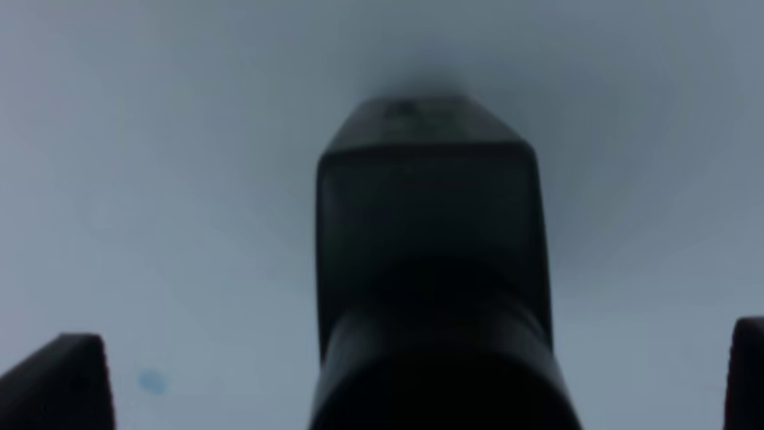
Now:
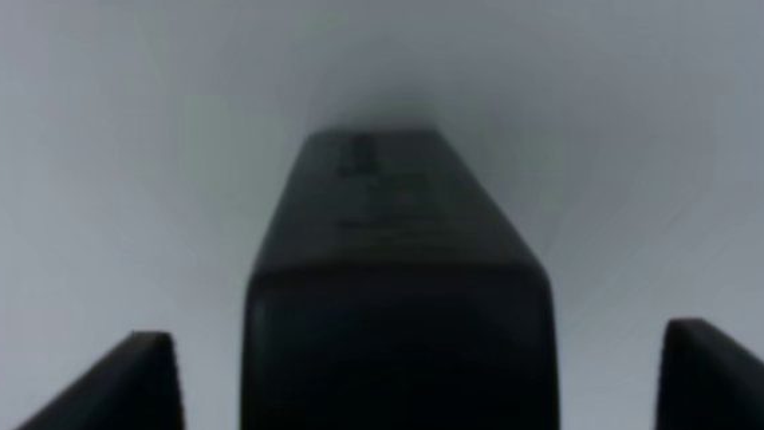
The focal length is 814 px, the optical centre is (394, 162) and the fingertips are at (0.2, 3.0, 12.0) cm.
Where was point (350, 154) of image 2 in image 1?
[394, 108]
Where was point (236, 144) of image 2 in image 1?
[296, 114]
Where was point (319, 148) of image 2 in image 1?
[369, 107]
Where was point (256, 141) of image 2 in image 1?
[313, 111]
